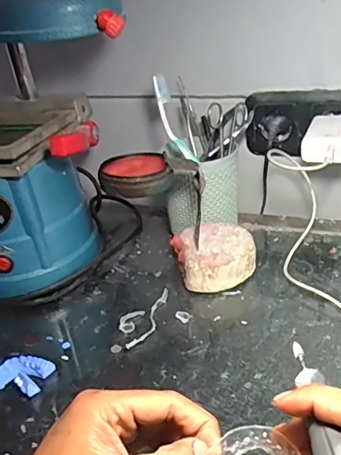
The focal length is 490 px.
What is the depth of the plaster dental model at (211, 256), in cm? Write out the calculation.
Endpoints: (172, 248), (256, 248)
Physical size: about 9.5 cm
Size in the image = 256 - 172 = 84 px
Depth = focal length * physical size / size in the image = 490 * 9.5 / 84 = 55.4 cm
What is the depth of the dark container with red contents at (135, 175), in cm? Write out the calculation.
Endpoints: (98, 180), (173, 172)
Physical size: about 7.6 cm
Size in the image = sqrt((173 - 98)^2 + (180 - 172)^2) = 75 px
Depth = focal length * physical size / size in the image = 490 * 7.6 / 75 = 49.7 cm
